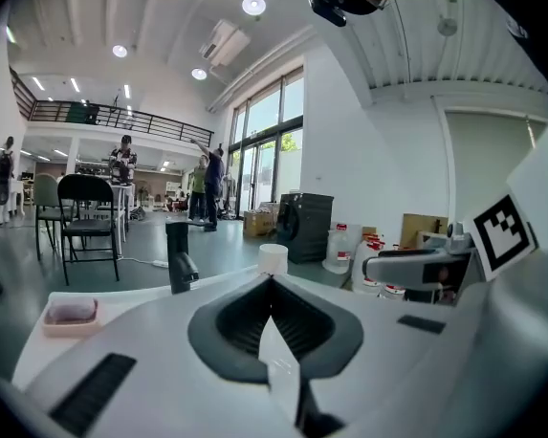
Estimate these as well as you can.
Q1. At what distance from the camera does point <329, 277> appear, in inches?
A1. 54

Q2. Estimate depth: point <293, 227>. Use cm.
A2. 170

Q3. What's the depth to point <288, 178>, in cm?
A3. 324

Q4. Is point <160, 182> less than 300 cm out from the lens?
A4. Nope.

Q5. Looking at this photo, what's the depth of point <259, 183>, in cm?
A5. 384

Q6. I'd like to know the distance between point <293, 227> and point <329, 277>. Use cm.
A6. 68

